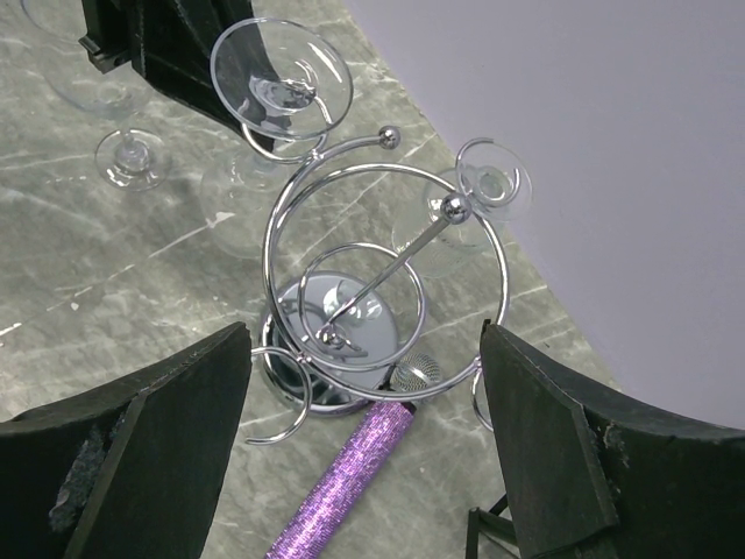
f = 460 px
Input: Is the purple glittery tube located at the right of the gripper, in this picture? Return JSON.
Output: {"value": false}
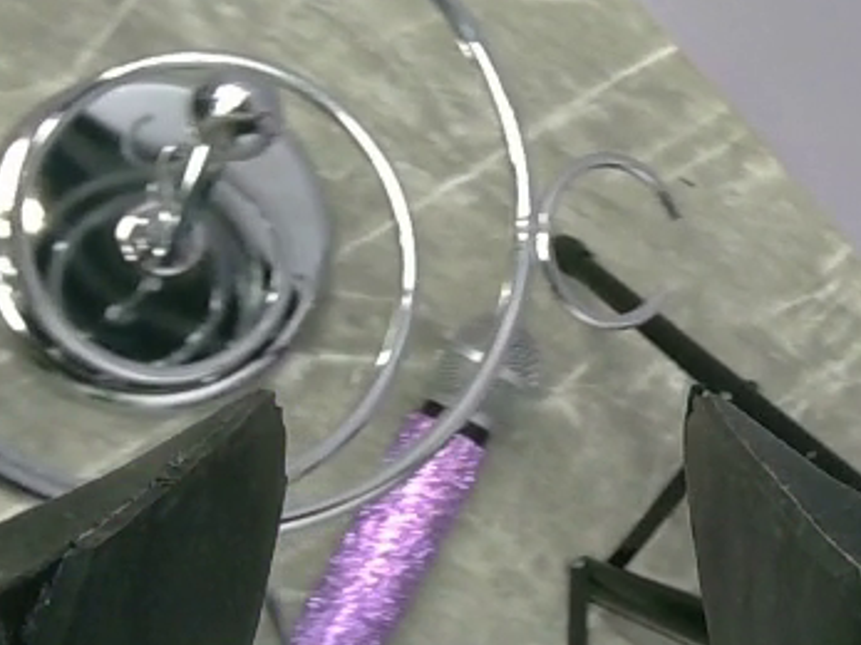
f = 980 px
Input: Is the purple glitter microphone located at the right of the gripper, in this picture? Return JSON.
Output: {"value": false}
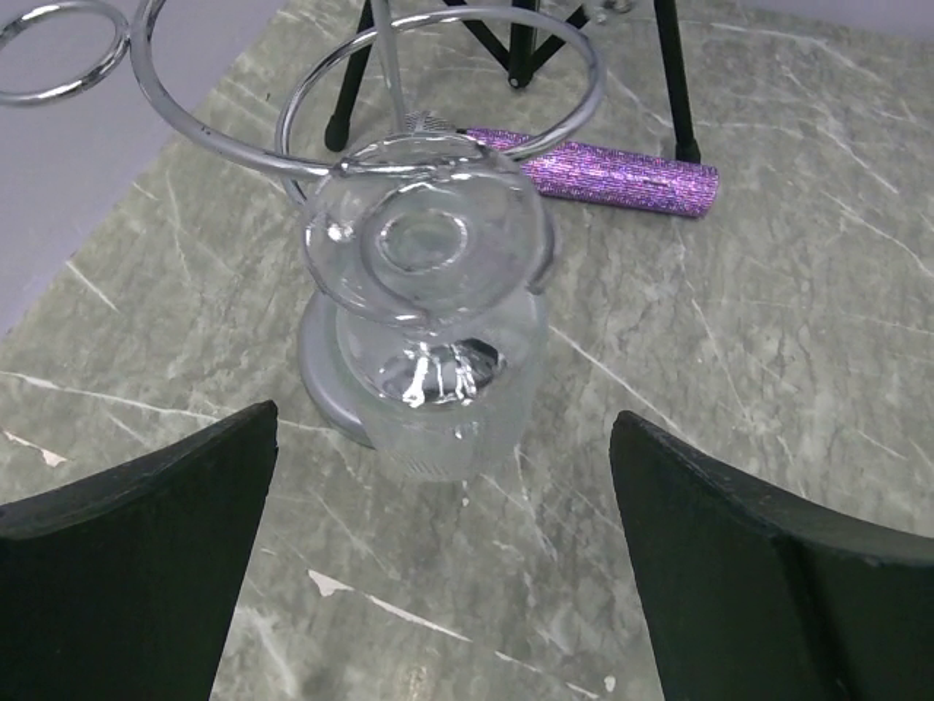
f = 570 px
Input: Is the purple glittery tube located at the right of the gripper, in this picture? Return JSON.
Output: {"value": true}
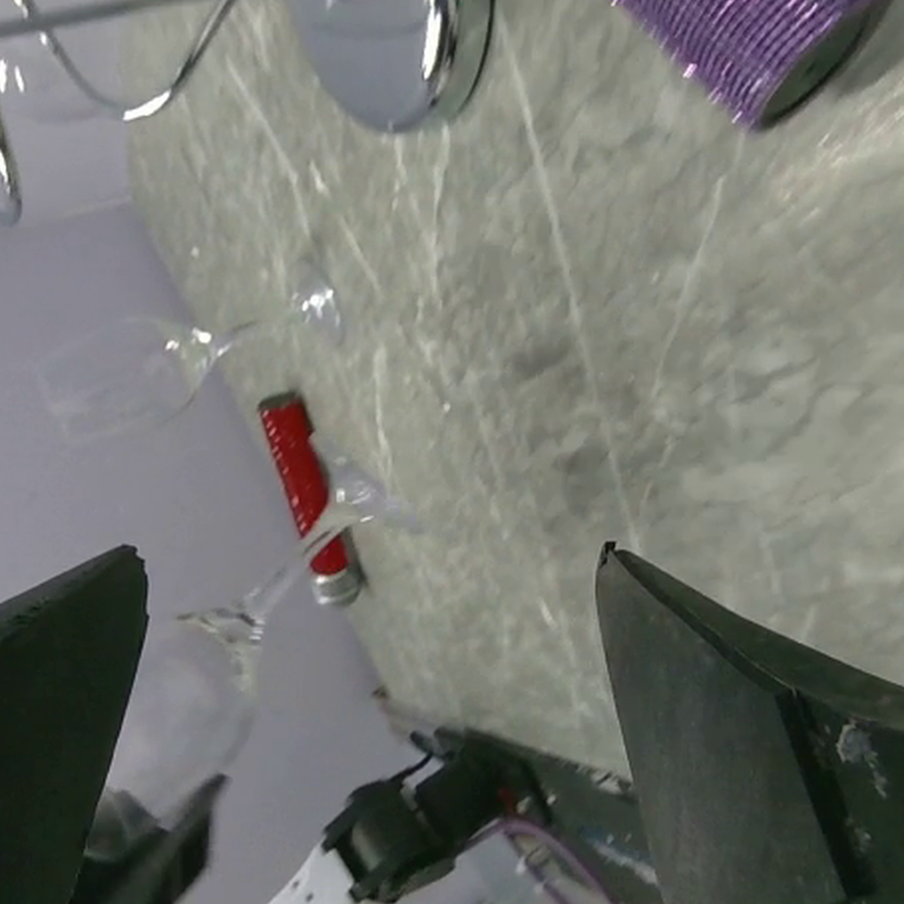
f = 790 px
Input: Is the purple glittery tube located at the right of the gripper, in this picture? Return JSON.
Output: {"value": true}
